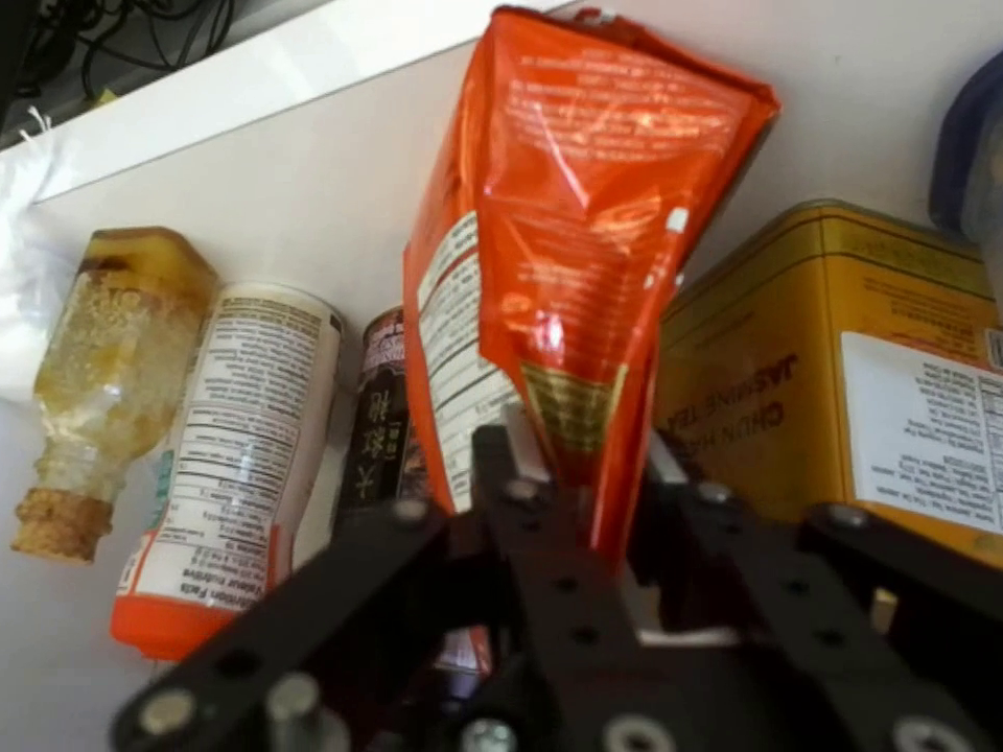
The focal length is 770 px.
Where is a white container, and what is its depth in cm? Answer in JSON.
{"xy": [238, 438], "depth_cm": 27.3}
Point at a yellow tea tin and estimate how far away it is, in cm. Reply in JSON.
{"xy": [761, 345], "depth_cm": 21.4}
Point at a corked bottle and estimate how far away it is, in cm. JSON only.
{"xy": [111, 356], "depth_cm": 26.2}
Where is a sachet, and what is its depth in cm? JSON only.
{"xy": [592, 210], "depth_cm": 15.8}
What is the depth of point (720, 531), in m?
0.121
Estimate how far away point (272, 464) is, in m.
0.273
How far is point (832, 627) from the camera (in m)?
0.091
